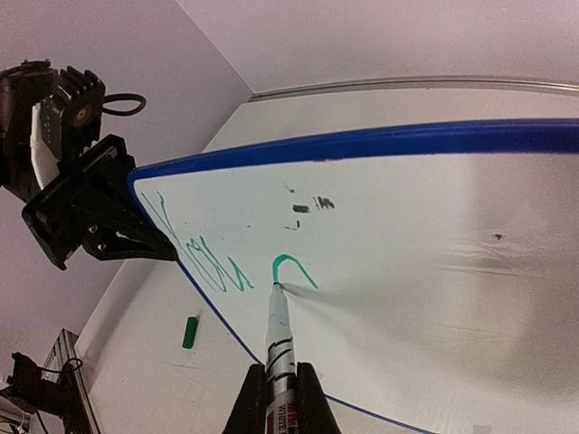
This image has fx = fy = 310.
Do you think the spot at (356, 109) or the white marker at (279, 334) is closer to the camera? Use a full sentence.
Weighing the spot at (356, 109) against the white marker at (279, 334) for camera distance, the nearer is the white marker at (279, 334).
I need the actual distance from the white marker at (279, 334) to the spot at (56, 170), not the on-screen one. Use a full sentence.
The white marker at (279, 334) and the spot at (56, 170) sit about 193 mm from each other.
Quick one: the spot at (56, 170) nearer the lens than the spot at (335, 116)?
yes
For this image, is the spot at (270, 193) less than 45 mm away from the camera?
no
What is the depth value of the spot at (143, 316)? Use a full sentence.
The spot at (143, 316) has a depth from the camera of 462 mm.
distance the spot at (335, 116) and the spot at (270, 193)
Use a full sentence.
Measured point to point, the spot at (335, 116) and the spot at (270, 193) are 418 mm apart.
Which sits further from the lens, the spot at (207, 351) or the spot at (526, 204)? Use a full sentence.
Of the spot at (526, 204) and the spot at (207, 351), the more distant from the viewpoint is the spot at (207, 351).
